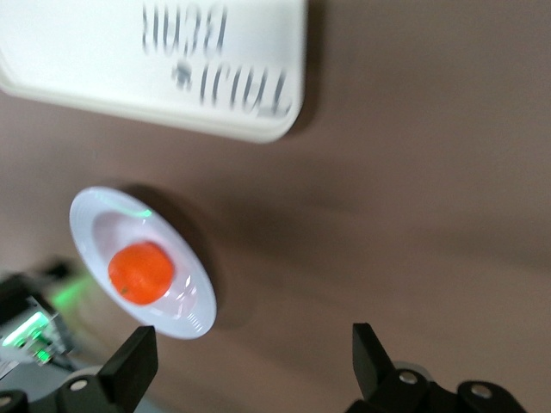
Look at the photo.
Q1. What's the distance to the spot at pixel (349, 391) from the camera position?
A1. 38.1 cm

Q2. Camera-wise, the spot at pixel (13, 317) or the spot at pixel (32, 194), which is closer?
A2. the spot at pixel (32, 194)

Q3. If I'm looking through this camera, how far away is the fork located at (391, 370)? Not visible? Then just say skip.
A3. skip

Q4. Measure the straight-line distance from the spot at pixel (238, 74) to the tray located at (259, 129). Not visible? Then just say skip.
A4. 4.3 cm

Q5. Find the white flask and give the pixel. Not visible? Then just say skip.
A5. skip

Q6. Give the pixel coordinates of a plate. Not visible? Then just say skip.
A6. (95, 215)

